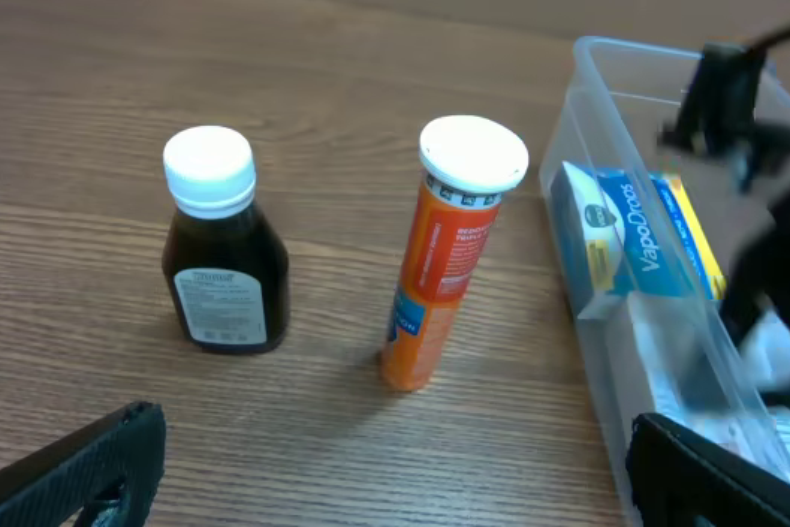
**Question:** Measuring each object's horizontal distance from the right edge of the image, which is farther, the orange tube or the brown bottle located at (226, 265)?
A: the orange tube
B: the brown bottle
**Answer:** B

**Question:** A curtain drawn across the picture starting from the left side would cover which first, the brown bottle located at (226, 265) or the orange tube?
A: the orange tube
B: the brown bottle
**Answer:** B

